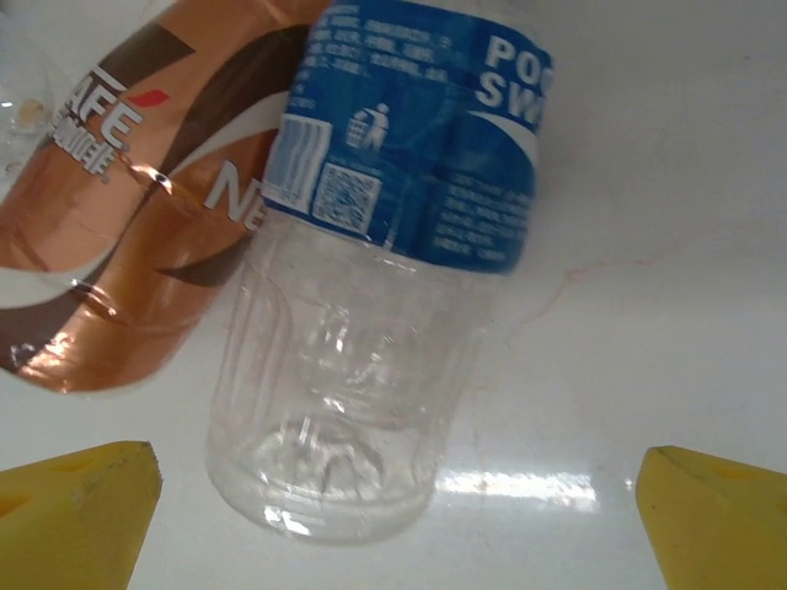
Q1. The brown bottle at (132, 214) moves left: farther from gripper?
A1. Yes.

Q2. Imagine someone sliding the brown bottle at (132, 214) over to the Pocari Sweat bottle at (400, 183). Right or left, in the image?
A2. right

